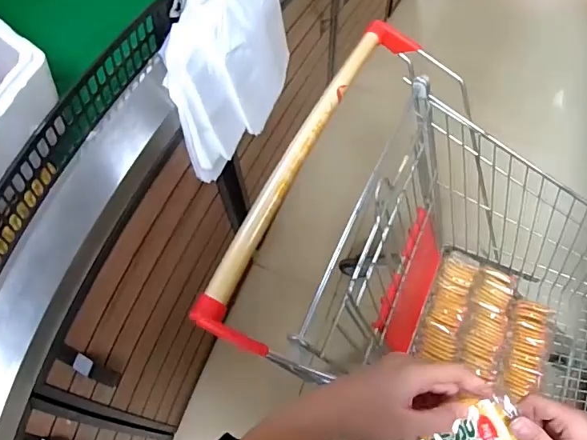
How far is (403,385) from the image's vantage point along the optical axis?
306 millimetres

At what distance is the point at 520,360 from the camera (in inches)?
34.51

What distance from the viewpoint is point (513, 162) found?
771 millimetres

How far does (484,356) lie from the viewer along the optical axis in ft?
2.940

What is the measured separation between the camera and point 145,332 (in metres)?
0.959

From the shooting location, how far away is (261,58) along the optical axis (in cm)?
92.1

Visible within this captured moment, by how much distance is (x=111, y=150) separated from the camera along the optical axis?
27.99 inches

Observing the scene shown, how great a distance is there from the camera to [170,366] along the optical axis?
112.5cm
